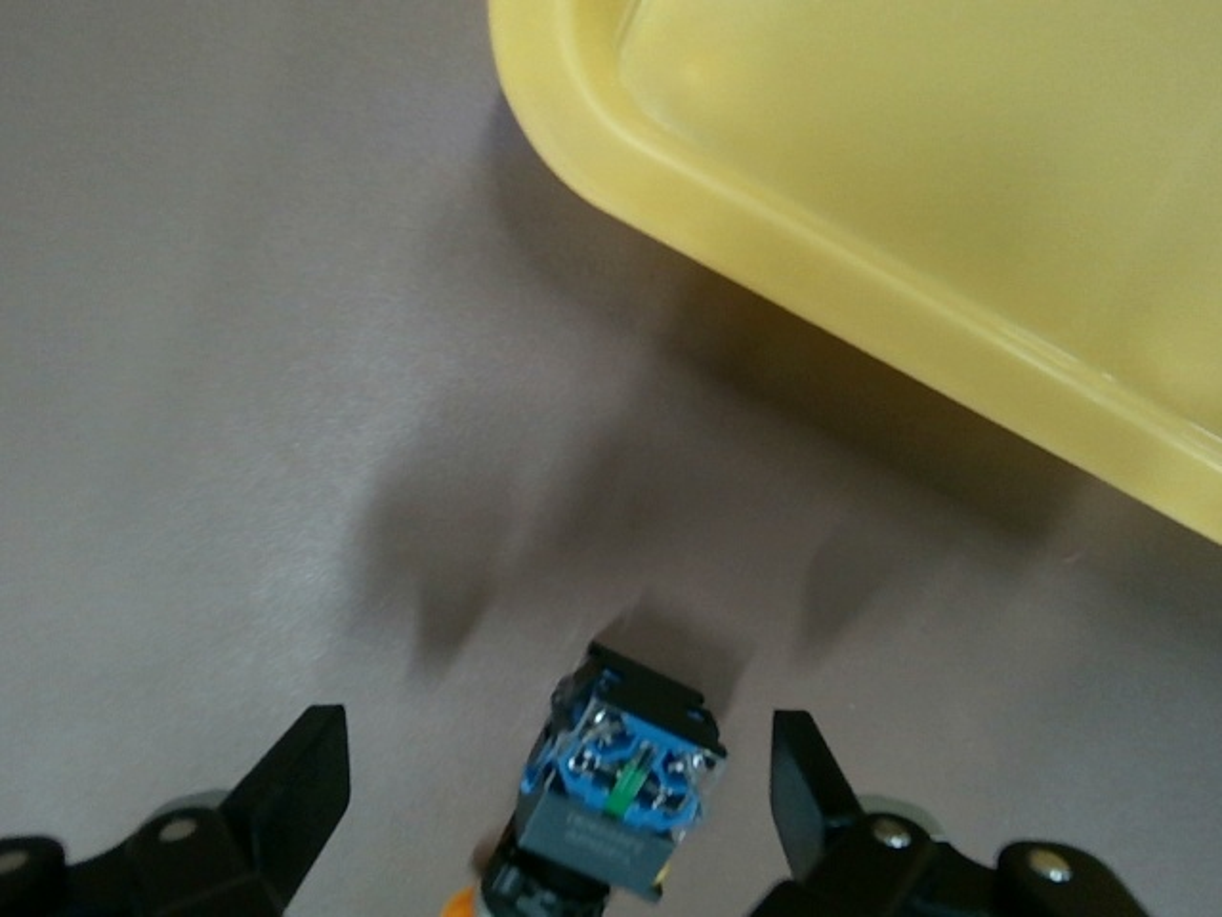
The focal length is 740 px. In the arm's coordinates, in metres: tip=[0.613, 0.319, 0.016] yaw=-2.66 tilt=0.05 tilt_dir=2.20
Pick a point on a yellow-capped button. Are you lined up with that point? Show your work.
Yellow-capped button: at (615, 801)
Spot straight below the gripper: (567, 730)
Error right in the picture ≈ 0.011 m
Error up in the picture ≈ -0.010 m
Picture right, in the arm's axes = (cos(yaw), sin(yaw)) = (cos(-2.66), sin(-2.66)) = (-0.886, -0.463)
Picture up, in the arm's axes = (-sin(yaw), cos(yaw)) = (0.463, -0.886)
Move = error right × picture right + error up × picture up = 0.011 × (-0.886, -0.463) + (-0.010) × (0.463, -0.886) = (-0.014, 0.004) m
Goal = tip + move = (0.613, 0.319) + (-0.014, 0.004) = (0.599, 0.323) m
Length of the move = √((-0.014)² + 0.004²) = 0.015 m
Lined up (within 0.02 m)? 0.015 < 0.02, so yes
